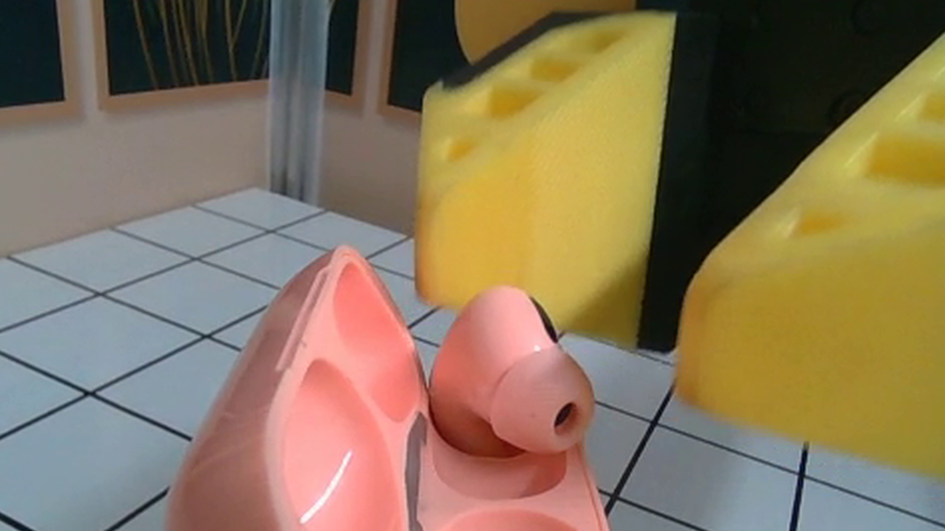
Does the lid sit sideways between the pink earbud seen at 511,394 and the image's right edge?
no
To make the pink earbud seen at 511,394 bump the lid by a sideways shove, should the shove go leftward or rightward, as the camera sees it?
leftward
